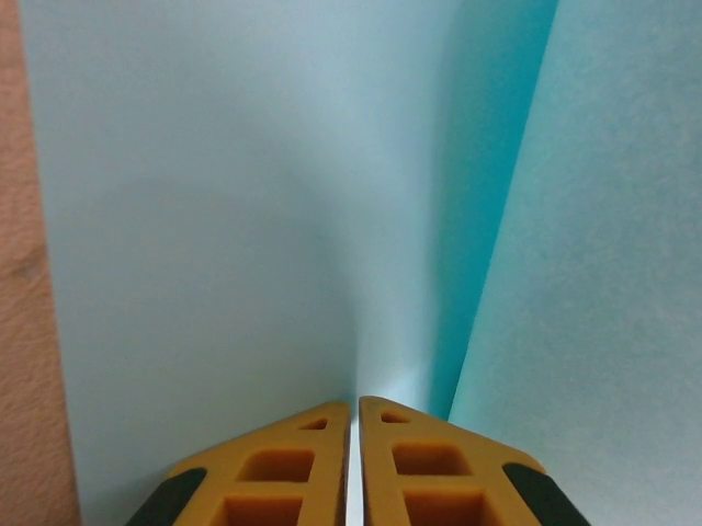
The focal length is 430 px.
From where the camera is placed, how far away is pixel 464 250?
97mm

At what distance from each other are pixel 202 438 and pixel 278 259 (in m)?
0.032

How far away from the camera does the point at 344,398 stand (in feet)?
0.294

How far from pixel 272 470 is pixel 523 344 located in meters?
0.056

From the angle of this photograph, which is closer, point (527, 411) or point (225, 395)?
point (225, 395)

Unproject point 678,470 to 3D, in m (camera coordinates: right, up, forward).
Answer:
(0.058, -0.037, 0.074)

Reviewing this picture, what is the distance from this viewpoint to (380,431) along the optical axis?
7.4 cm

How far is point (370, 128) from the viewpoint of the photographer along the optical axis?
0.213 ft

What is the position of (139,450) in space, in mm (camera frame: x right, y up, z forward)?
(-30, -28, 62)

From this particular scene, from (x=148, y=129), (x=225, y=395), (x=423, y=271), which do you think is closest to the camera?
(x=148, y=129)

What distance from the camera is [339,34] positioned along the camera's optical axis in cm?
5.5

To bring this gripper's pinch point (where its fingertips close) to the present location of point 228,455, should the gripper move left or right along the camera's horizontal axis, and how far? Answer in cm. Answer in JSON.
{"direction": "left", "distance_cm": 2.0}

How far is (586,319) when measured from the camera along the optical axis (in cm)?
7.9

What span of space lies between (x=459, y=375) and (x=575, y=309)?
0.155 ft

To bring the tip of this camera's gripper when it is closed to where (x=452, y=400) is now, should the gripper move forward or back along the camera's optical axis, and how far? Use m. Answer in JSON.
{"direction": "forward", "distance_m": 0.031}

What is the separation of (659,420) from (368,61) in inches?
3.06

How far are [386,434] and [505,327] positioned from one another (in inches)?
1.46

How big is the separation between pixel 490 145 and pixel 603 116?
2.2cm

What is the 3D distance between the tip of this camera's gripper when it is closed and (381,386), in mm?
9

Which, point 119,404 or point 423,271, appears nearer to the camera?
point 119,404

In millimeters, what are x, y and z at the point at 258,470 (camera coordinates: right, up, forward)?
(-15, -35, 71)

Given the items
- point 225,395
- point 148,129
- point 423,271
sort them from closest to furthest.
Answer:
point 148,129 → point 225,395 → point 423,271

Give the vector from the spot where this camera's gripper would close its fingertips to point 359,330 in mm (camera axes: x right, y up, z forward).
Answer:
(2, 21, -12)

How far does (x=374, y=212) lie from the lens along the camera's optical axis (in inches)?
2.86

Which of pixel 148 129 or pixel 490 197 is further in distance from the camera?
pixel 490 197

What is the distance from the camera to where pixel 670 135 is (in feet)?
0.215

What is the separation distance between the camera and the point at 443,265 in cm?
9.4
